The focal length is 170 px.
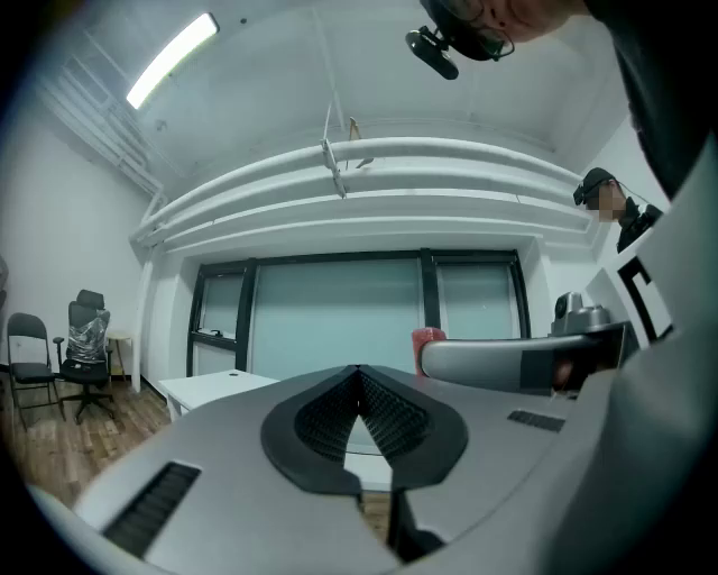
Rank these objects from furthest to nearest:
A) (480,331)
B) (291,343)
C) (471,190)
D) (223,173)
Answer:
(223,173), (291,343), (480,331), (471,190)

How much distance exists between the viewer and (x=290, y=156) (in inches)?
30.40

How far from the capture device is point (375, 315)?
4.495ft

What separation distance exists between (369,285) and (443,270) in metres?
0.65

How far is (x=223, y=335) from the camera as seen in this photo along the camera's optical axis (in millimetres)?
1588

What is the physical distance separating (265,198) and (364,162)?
2.393 feet

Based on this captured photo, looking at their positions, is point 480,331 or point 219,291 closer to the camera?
point 480,331

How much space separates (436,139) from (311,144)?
1464 millimetres

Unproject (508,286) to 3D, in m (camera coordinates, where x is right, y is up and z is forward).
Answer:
(1.354, -0.008, 1.238)

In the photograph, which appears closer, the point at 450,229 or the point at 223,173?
the point at 450,229

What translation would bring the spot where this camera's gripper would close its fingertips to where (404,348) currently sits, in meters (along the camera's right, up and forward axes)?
(0.355, -0.442, 1.161)

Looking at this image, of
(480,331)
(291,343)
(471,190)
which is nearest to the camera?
(471,190)

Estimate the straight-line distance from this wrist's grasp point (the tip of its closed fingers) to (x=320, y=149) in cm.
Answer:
101.9

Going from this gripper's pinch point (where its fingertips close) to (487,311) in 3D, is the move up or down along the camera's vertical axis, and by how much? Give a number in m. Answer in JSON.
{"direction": "down", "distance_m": 0.163}

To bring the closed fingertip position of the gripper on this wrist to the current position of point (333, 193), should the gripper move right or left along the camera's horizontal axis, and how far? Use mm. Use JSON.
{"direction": "left", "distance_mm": 172}

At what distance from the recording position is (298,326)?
144.0cm

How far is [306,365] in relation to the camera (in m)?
1.34

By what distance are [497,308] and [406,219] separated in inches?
42.69

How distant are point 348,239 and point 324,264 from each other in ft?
1.35

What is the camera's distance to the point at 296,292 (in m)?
1.52

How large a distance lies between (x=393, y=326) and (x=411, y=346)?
21.5 cm

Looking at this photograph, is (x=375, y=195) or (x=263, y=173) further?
(x=375, y=195)

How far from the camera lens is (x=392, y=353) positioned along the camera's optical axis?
4.186 feet

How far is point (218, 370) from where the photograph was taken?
1475 mm

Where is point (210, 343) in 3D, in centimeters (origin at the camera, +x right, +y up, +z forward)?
(-165.6, -64.0, 149.6)

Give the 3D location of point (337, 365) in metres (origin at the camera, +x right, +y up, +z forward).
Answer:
(-0.174, -0.653, 1.313)

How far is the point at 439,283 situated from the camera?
1329 millimetres
